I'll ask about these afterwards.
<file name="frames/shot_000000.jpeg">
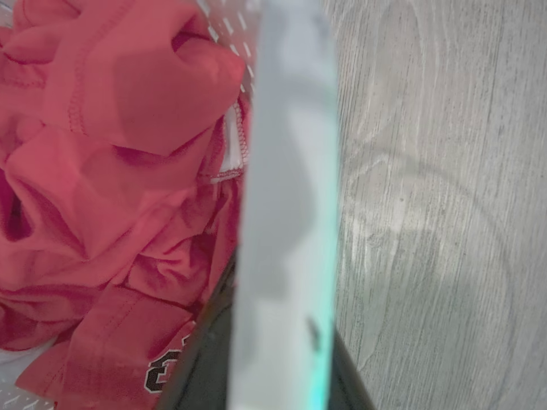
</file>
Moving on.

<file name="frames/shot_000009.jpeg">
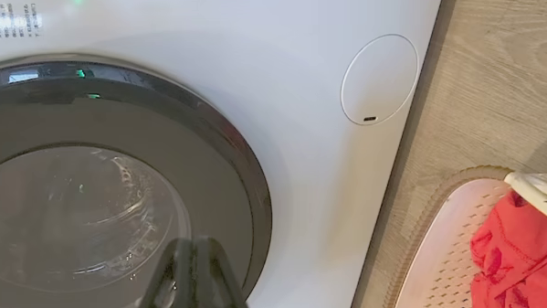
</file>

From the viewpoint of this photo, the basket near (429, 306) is 533 mm away.
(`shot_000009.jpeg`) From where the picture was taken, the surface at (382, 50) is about 582 mm away.
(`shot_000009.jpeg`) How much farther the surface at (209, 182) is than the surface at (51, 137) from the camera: 100 mm.
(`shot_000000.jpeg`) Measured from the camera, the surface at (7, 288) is 145 mm away.
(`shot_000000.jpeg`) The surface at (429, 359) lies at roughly 210 mm from the camera.
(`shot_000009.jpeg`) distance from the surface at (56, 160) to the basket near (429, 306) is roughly 450 mm
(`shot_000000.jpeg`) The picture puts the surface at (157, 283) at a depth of 161 mm.
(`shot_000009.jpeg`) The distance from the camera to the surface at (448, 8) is 619 mm.
